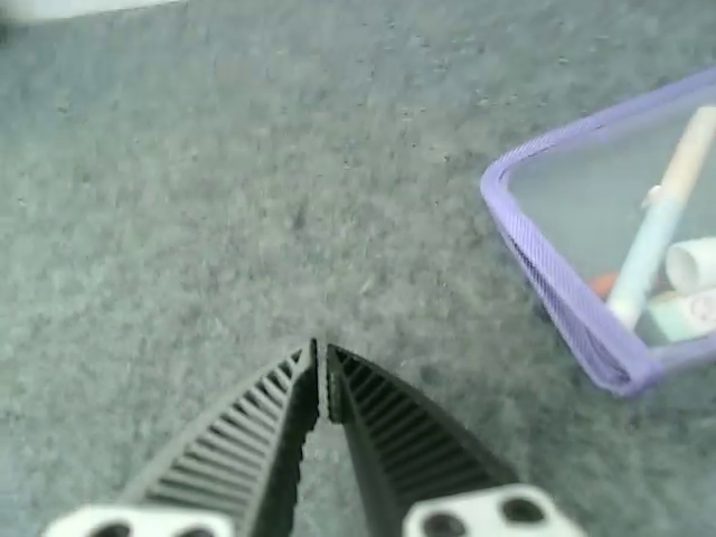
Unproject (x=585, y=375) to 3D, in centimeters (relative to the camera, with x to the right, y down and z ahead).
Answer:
(8.6, 4.0, 19.1)

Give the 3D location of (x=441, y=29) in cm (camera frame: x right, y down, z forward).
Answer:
(5.6, -15.9, 33.5)

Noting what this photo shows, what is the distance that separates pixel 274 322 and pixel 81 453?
0.290 ft

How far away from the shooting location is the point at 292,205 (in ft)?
0.846

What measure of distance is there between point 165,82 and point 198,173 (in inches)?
3.82

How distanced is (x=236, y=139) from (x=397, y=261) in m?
0.130

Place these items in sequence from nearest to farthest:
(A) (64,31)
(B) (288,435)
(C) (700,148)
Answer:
(B) (288,435), (C) (700,148), (A) (64,31)

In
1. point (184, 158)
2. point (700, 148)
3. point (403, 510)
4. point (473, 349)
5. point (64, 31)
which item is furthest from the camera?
point (64, 31)

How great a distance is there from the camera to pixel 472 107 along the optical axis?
0.939ft

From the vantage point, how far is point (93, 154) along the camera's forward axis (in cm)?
29.8

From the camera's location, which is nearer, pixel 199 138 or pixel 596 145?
pixel 596 145

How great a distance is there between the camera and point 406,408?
10.5 centimetres

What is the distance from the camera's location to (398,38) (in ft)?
1.096

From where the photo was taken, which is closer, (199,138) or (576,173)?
(576,173)

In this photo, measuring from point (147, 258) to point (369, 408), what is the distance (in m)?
0.179

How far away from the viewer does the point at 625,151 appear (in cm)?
24.8

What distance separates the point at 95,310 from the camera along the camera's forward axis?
233mm

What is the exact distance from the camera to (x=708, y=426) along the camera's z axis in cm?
17.5

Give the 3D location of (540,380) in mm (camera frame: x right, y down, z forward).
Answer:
(70, 42, 192)

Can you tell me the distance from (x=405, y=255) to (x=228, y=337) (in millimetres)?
87

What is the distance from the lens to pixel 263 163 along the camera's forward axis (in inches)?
10.96

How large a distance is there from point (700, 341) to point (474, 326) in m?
0.076

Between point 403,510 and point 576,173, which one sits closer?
point 403,510
